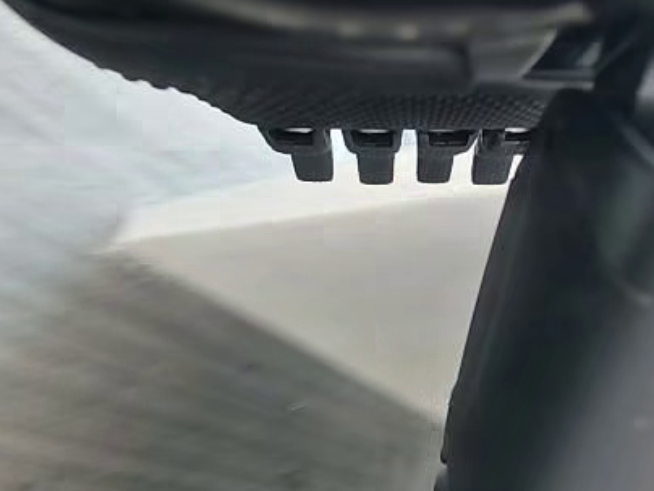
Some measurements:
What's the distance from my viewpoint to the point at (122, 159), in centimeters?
81 cm
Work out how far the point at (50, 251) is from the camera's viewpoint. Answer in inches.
29 in
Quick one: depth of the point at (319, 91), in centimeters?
6 cm
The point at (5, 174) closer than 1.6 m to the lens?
yes
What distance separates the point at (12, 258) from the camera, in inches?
28 in
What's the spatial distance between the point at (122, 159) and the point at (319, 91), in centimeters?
82 cm
